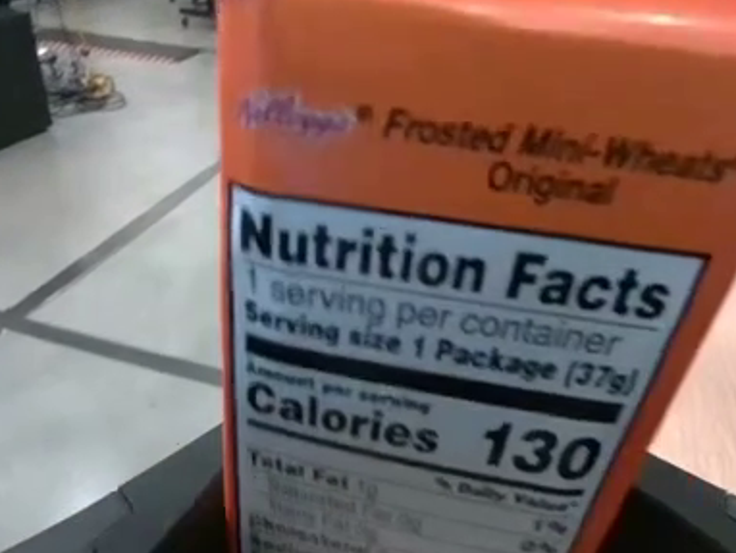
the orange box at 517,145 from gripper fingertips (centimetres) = 7
